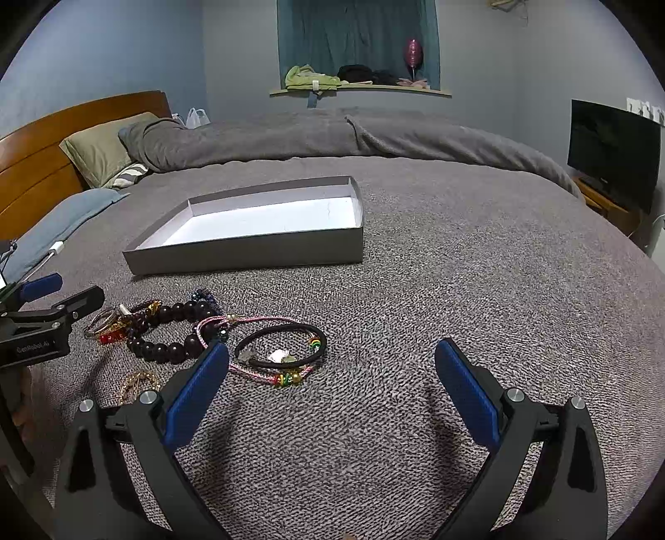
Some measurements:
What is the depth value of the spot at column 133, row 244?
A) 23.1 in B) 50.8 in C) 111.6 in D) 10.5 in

D

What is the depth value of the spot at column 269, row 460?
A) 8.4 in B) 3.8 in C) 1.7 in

B

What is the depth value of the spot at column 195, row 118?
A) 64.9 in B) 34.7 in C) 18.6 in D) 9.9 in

A

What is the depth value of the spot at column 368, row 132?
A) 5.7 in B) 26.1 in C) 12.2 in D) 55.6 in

B

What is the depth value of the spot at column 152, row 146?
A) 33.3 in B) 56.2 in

A

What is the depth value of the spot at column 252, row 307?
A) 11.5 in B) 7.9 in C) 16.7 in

B

